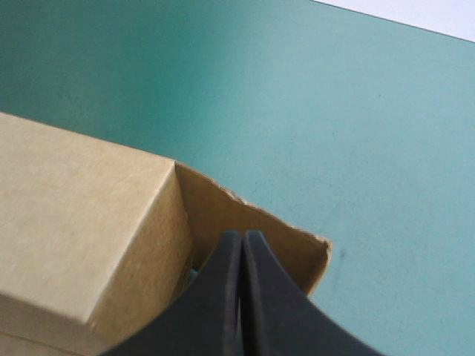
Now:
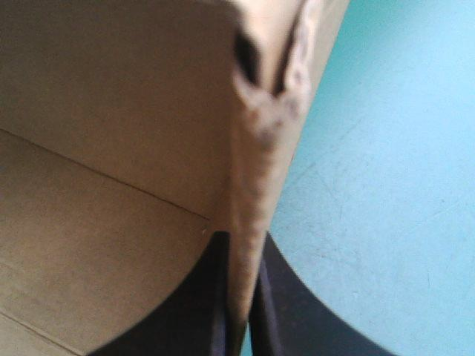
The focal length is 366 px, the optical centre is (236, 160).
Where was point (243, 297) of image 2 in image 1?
moved
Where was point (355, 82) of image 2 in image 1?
[194, 123]
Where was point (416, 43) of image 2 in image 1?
[227, 81]
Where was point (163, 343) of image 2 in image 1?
on the gripper
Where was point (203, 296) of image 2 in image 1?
on the gripper
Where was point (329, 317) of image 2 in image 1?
on the gripper
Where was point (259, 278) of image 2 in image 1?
on the gripper
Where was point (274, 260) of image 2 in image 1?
on the gripper
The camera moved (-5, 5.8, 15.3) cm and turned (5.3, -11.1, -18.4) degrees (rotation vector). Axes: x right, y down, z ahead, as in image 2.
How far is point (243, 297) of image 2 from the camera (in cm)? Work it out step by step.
In image 1: it moved, so can't triangulate
Depth ~ 9.1 cm
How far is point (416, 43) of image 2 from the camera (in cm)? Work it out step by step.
In image 1: (227, 81)
Lens distortion: small
Without the rotation = (227, 81) rotated by (-5.3, 11.1, 18.4) degrees = (317, 127)
Shift in x = 317 - 416 = -99 px
Pixels from centre = 317 - 236 = 81 px
Depth = (focal length * move right - pixels from centre * move ahead) / shift = (366 * (-5) - 81 * 15.3) / (-99) = (-1830 - 1239.3) / (-99) = -3069.3 / (-99) = 31.0 cm
